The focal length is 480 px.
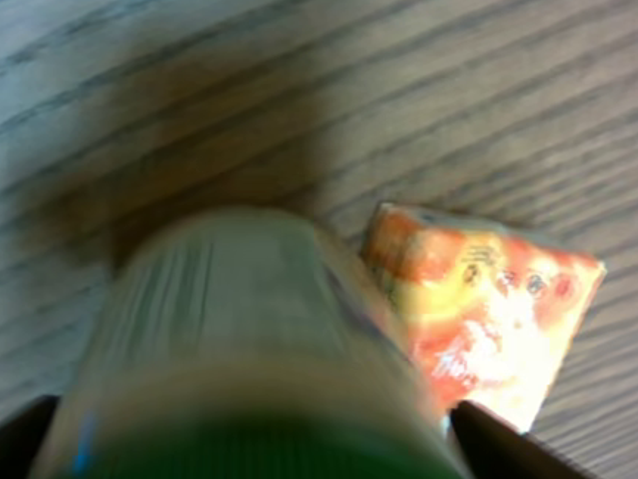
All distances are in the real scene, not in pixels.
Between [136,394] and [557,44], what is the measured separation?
0.129 meters

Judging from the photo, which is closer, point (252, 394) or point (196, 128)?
point (252, 394)

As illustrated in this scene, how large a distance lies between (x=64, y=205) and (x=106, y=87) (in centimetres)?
2.9

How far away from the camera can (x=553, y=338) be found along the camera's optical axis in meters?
0.129

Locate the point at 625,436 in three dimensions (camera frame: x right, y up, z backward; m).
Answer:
(0.114, -0.074, -0.192)

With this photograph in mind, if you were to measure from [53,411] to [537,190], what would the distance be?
13.3 cm

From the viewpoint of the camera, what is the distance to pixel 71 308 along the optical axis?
0.376ft

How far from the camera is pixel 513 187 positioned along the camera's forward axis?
0.460 feet

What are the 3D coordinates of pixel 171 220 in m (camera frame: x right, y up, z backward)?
(-0.036, 0.005, -0.115)

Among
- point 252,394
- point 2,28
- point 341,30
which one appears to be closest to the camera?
point 252,394

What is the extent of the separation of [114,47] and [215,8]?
24 mm

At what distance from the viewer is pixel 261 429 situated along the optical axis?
0.057 metres

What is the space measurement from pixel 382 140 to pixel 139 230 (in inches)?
2.56

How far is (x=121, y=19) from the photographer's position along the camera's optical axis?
98 millimetres

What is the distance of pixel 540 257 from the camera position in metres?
0.122

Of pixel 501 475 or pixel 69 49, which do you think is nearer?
pixel 501 475

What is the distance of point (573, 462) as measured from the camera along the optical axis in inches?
7.42

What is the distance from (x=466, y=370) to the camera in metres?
0.122

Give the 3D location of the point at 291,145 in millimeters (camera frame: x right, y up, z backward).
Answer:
(-7, 23, -117)

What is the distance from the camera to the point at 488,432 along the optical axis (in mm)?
80

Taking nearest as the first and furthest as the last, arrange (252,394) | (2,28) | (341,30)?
1. (252,394)
2. (2,28)
3. (341,30)

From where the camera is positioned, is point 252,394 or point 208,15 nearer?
point 252,394

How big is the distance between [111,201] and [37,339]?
42 millimetres
